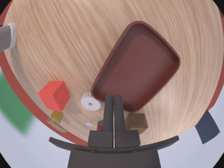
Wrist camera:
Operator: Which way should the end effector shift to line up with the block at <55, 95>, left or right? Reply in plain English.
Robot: Relative to my fingers, the block at <55, 95> is on my left.
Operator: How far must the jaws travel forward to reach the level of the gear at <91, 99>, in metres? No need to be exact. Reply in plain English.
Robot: The along-axis distance from the fingertips to the gear at <91, 99> works out to 0.03 metres.
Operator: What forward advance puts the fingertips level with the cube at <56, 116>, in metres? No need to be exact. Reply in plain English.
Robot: Only counting the approach direction, the cube at <56, 116> is forward of the fingertip plane by 0.03 metres.
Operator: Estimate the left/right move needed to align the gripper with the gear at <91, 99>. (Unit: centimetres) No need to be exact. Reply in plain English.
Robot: Compared with the fingertips, the gear at <91, 99> sits off to the side by 5 centimetres to the left.
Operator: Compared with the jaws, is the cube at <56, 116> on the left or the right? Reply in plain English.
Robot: To center on the cube at <56, 116>, the arm must translate left.
